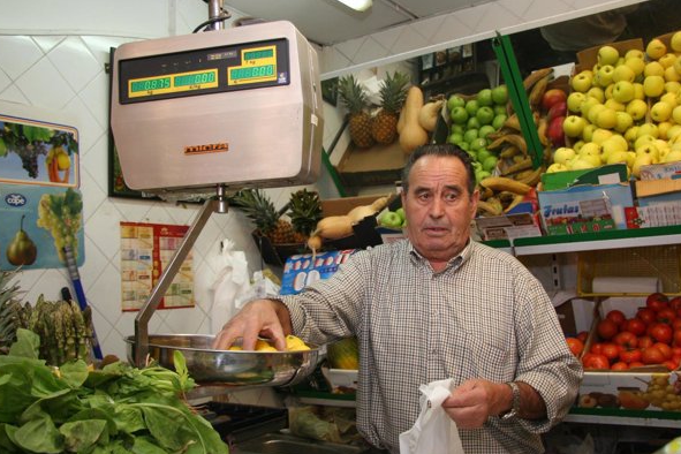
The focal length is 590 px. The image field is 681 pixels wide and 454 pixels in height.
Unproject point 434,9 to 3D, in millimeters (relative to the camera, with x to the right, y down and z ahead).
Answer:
(707, -1625, 4416)

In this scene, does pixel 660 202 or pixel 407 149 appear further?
pixel 407 149

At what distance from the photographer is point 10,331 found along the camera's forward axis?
52.0 inches

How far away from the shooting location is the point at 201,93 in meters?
1.42

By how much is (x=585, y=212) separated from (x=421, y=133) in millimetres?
1272

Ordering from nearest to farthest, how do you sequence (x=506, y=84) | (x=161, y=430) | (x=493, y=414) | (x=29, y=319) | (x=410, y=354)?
(x=161, y=430) < (x=29, y=319) < (x=493, y=414) < (x=410, y=354) < (x=506, y=84)

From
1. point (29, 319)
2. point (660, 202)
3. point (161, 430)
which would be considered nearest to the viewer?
point (161, 430)

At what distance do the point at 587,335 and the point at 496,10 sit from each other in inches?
95.3

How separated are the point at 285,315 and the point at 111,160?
170 cm

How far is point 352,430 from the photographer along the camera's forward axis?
3260 mm

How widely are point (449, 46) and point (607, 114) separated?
0.94m

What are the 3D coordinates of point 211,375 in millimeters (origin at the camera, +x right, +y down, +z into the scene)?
(-259, 297, 1191)

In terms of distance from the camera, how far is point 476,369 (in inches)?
80.8

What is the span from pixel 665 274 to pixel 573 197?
86cm

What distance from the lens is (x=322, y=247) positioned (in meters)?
3.72

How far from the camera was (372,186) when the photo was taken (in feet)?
13.6

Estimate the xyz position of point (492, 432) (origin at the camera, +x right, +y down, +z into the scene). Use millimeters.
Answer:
(511, 690, 1983)

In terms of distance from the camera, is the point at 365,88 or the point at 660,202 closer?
the point at 660,202

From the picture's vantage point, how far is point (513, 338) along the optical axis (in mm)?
2091

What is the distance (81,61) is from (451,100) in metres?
2.09

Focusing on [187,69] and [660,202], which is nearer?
[187,69]

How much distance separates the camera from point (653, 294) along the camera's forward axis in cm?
303

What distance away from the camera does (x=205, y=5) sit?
3.82 meters
